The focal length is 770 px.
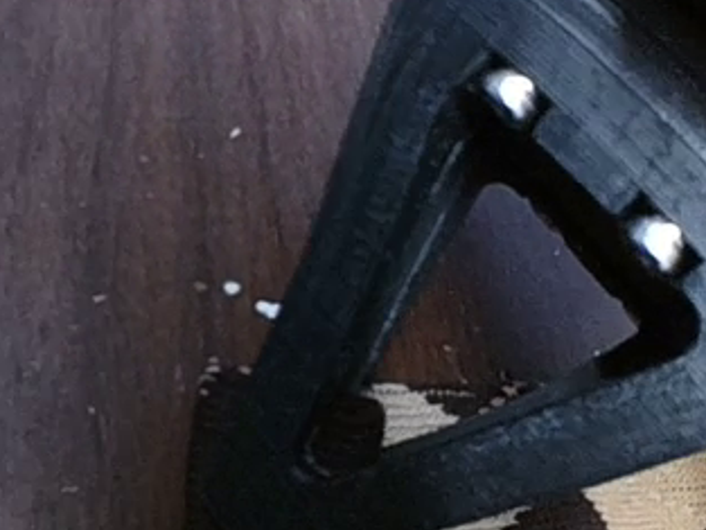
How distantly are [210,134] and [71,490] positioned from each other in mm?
63

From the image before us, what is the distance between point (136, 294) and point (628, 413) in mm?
72

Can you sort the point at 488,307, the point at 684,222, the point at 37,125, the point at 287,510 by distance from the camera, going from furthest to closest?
the point at 488,307
the point at 37,125
the point at 287,510
the point at 684,222

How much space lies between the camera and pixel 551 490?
0.249 ft

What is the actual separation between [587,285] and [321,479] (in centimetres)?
9.1

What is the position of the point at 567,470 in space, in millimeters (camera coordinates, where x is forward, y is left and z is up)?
(75, -22, -21)

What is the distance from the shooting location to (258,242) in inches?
4.90

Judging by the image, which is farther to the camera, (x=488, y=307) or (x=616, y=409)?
(x=488, y=307)

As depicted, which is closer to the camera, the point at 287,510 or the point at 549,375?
the point at 287,510

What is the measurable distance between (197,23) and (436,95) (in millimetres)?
73

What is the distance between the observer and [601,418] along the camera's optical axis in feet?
0.239

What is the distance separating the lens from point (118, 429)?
0.335 feet

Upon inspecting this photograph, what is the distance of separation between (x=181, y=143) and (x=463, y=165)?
0.053 m

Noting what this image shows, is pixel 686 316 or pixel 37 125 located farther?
pixel 37 125

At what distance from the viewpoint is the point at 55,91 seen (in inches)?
4.57

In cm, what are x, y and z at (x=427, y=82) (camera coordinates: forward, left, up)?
(7.8, -0.8, 1.9)

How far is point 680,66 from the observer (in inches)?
2.66

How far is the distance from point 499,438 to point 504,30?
0.042m

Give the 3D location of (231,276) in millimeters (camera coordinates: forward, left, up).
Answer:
(120, 19, -2)

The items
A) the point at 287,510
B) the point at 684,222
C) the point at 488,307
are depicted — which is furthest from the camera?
the point at 488,307

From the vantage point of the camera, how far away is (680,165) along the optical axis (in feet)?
0.219

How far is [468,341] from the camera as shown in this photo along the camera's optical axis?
0.453ft

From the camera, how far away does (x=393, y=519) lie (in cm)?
8.5
